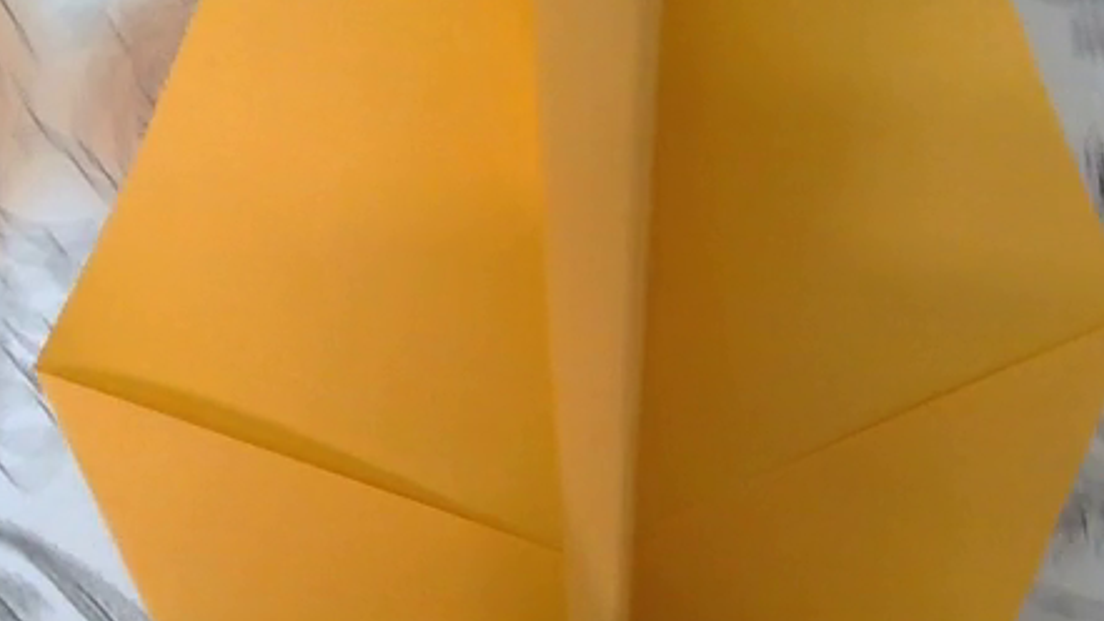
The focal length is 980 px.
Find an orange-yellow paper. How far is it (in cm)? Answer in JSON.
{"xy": [441, 299], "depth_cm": 7.8}
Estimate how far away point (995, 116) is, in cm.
8.2
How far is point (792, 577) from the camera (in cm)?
8.6
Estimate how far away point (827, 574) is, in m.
0.086
